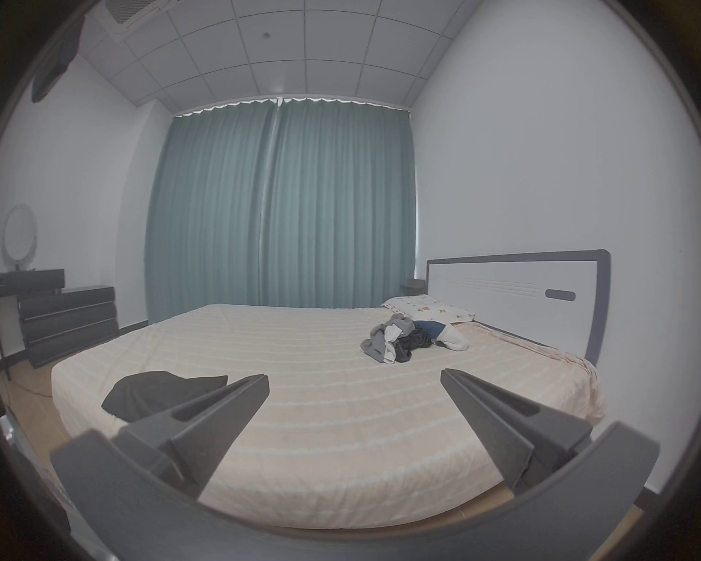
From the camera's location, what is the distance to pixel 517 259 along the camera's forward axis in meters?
0.794

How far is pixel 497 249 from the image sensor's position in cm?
95.4

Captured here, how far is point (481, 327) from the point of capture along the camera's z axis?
100.3 cm

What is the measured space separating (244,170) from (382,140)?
1.632 meters

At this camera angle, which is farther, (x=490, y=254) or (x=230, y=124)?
(x=230, y=124)

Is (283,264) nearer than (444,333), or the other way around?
(444,333)

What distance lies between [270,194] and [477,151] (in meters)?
1.911

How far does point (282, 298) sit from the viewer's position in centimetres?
191.4

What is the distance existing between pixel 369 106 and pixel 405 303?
2.443m

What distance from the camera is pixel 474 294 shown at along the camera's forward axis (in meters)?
1.129

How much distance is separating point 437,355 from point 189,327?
49.80 inches

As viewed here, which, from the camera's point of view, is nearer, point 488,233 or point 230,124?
point 488,233

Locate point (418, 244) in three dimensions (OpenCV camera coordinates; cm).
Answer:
(75.0, -39.6, 200.3)

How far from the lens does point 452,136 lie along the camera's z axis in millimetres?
1251

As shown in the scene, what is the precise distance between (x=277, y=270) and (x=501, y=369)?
1928 millimetres

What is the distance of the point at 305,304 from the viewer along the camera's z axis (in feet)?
6.392

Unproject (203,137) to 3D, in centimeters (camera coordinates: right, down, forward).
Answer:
(-182.6, -178.1, 160.8)

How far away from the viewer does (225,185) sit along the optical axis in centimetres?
172.9

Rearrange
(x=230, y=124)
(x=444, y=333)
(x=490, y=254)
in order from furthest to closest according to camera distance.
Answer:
(x=230, y=124), (x=490, y=254), (x=444, y=333)

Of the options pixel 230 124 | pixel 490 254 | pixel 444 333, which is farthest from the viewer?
pixel 230 124

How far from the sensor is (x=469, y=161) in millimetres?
1113

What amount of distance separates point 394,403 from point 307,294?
5.317 ft

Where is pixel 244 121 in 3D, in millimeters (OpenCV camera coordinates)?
(-1276, -1926, 1676)
